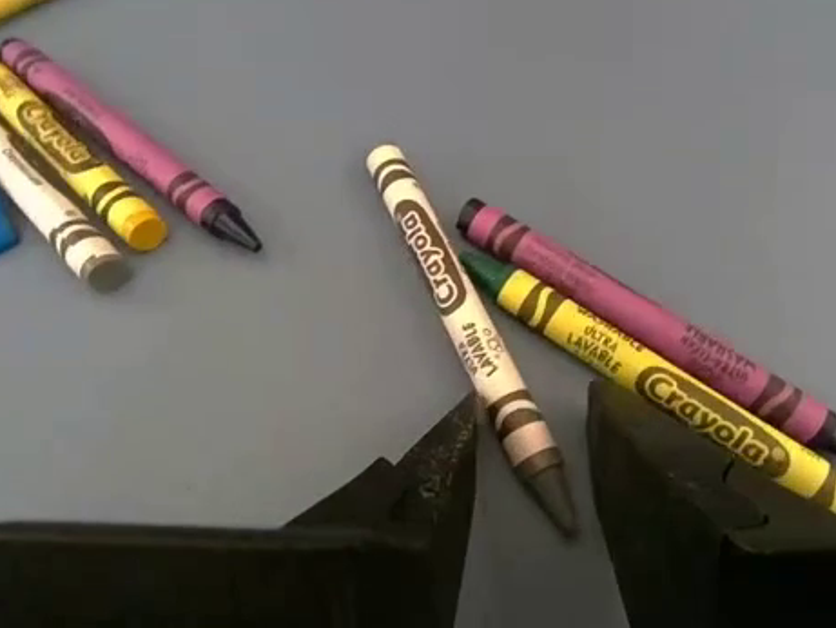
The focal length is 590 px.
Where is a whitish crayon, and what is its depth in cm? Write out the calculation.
Location: (457, 300)
Edges: (384, 145), (573, 538)
Apparent size = √((573 − 384)² + (538 − 145)²) = 436 px
Actual size ≈ 8.3 cm
Depth = focal length × actual size ÷ apparent size = 590 × 8.3 ÷ 436 = 11.2 cm
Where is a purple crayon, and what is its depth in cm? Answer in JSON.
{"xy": [650, 331], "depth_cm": 10.7}
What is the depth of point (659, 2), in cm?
16.1
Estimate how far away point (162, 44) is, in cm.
13.9
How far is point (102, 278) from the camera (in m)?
0.11
